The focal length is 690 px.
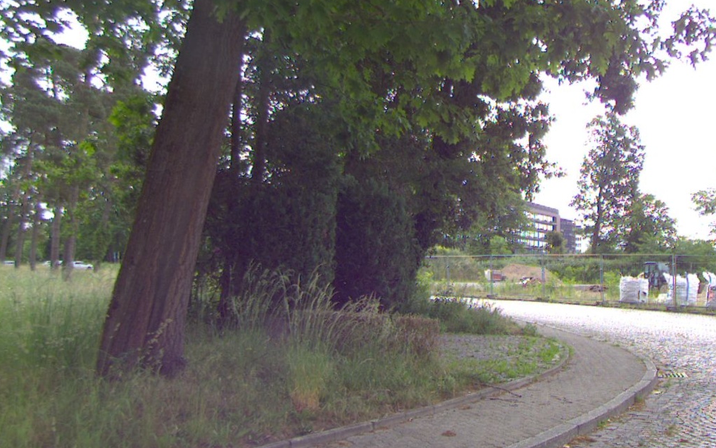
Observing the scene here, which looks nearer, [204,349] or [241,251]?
[204,349]

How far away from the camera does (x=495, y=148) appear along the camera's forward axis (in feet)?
78.9

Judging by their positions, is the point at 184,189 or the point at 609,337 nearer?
the point at 184,189

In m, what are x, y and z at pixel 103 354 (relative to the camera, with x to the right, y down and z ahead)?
(-2.36, 1.18, 6.65)

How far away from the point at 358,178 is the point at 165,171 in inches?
344

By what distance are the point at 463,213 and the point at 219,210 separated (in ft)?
39.3

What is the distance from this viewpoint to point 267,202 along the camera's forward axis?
455 inches

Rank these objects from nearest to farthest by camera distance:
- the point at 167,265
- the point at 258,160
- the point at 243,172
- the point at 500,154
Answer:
the point at 167,265 → the point at 258,160 → the point at 243,172 → the point at 500,154

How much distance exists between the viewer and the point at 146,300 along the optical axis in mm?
6753

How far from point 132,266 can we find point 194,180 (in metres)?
0.98

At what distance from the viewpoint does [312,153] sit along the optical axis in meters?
11.7

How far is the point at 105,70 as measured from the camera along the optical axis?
25.9 feet

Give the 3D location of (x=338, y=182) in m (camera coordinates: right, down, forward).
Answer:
(-0.38, -0.79, 14.04)

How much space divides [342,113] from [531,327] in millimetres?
7463

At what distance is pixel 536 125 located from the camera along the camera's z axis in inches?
832

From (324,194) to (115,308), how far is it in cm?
584

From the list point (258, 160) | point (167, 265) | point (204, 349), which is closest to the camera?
point (167, 265)

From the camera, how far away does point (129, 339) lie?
244 inches

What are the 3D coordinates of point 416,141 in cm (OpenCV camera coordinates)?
(139, -185, 1634)

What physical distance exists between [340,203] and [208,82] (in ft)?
26.2

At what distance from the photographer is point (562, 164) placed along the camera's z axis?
21064 mm

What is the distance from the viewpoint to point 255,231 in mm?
11346

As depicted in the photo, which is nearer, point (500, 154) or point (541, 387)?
point (541, 387)
